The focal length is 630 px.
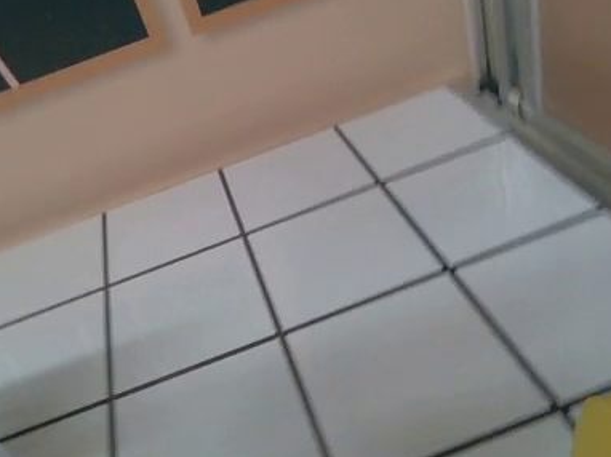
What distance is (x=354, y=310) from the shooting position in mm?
350

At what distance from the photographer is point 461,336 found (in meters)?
0.320

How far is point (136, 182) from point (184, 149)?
4.9 centimetres

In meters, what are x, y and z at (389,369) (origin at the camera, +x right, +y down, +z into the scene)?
(0.040, 0.068, 0.314)

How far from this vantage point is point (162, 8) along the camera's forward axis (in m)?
0.453

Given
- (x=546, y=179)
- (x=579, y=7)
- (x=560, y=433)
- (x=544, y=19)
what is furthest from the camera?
(x=544, y=19)

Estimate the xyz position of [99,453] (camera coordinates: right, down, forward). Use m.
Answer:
(-0.104, 0.113, 0.315)

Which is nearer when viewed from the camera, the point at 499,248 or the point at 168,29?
the point at 499,248

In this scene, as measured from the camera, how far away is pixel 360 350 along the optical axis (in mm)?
328

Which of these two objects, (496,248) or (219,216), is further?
(219,216)

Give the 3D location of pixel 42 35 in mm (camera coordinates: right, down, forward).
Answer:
(-191, -140, 438)

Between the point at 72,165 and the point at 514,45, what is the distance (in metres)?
0.364

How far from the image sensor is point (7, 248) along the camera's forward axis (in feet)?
1.605

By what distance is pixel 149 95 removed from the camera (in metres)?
0.482

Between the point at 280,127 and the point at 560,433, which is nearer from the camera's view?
the point at 560,433

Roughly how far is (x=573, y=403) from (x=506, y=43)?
0.322 m

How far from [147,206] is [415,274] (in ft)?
0.744

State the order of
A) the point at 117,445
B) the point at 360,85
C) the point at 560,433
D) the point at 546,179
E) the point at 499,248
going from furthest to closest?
the point at 360,85
the point at 546,179
the point at 499,248
the point at 117,445
the point at 560,433

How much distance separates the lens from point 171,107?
1.615 ft

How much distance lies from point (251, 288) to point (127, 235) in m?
0.129

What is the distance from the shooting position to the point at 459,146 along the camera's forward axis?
44.9 centimetres

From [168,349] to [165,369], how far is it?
0.016 m

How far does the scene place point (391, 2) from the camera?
498 mm
